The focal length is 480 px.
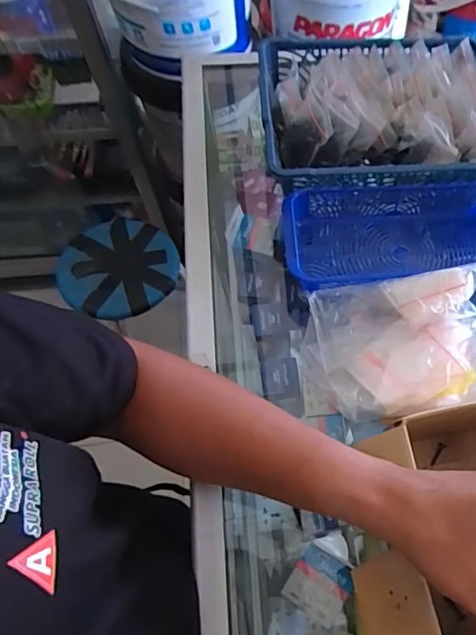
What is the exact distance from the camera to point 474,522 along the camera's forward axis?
249mm

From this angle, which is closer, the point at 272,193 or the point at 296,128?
the point at 296,128

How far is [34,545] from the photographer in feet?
0.813

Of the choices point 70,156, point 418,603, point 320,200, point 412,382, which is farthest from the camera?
point 70,156

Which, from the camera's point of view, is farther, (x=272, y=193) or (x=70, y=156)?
(x=70, y=156)

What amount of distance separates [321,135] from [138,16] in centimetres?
57.8

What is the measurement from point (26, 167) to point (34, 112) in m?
0.283

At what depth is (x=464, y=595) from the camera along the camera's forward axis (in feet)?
0.800

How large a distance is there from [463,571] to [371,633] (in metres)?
0.104

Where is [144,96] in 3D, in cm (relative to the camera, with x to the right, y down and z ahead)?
(-18.2, -46.7, 110.3)

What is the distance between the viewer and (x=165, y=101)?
1068 mm

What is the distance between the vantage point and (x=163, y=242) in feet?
4.561

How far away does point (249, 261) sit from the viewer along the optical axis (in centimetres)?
73.9

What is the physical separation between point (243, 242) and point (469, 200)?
323 mm

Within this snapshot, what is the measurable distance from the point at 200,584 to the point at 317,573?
15.2 cm

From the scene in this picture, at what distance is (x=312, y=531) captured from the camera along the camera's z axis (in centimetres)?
52.5

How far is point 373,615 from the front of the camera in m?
0.313

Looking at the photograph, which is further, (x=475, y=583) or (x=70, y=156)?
(x=70, y=156)

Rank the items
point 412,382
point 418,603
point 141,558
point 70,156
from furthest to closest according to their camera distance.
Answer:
point 70,156
point 412,382
point 141,558
point 418,603

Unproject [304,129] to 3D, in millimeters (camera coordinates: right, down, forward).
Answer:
(84, -219, 569)

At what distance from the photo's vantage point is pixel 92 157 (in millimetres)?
1592

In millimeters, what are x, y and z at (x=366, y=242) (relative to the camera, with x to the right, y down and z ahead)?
(170, -95, 598)

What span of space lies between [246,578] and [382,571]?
56.6 cm
